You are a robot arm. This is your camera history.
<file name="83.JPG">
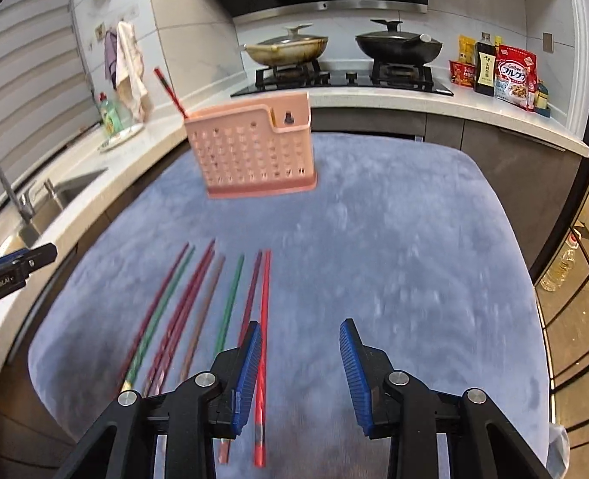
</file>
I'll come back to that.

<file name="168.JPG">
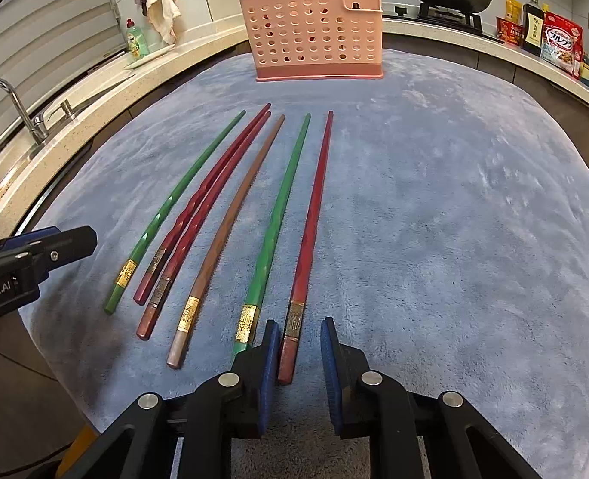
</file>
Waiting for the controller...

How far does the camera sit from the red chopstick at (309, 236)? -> 0.155 m.
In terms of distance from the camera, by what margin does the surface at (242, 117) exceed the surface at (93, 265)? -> 0.099 m.
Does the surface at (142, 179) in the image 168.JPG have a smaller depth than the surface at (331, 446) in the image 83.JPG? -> No.
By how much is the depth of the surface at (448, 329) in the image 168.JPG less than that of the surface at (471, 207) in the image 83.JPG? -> 0.232 m.
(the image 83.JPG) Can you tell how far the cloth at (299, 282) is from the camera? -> 0.288 m.
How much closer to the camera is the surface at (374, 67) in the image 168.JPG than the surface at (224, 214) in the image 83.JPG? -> 0.098 m.
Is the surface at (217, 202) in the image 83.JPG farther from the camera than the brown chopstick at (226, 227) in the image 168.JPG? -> Yes.
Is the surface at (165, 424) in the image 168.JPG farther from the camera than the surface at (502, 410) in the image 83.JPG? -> No.
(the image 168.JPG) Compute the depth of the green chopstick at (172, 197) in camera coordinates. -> 0.197 m.
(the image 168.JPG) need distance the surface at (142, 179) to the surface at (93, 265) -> 0.098 m.
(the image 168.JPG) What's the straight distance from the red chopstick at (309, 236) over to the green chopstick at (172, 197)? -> 0.119 m.
